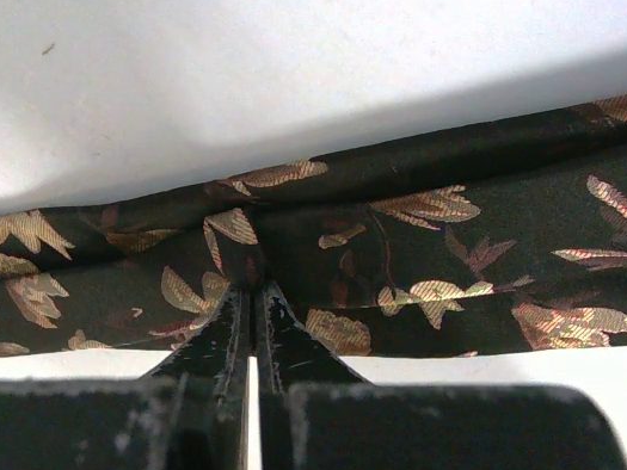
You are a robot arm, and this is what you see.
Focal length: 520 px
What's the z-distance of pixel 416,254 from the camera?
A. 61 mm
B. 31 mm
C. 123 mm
C.
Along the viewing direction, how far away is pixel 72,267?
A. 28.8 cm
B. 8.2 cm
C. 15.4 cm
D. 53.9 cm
C.
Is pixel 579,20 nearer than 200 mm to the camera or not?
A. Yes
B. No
A.
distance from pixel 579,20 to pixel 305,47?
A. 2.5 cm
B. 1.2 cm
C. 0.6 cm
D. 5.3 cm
D.
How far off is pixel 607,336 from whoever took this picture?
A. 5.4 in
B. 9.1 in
A.
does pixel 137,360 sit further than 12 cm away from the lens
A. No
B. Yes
B.
